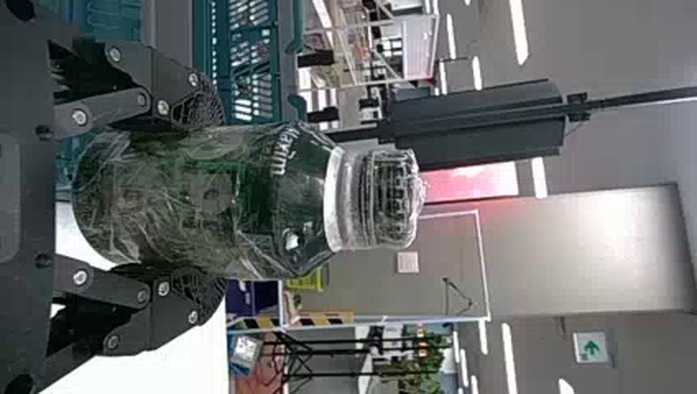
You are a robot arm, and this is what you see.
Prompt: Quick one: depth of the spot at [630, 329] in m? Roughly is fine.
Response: 2.5

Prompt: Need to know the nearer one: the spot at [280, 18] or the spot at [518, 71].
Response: spot at [280, 18]

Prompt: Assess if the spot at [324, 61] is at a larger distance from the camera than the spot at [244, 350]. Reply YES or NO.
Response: NO

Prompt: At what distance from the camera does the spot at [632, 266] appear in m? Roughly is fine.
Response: 2.0

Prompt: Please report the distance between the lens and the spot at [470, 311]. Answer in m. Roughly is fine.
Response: 2.1

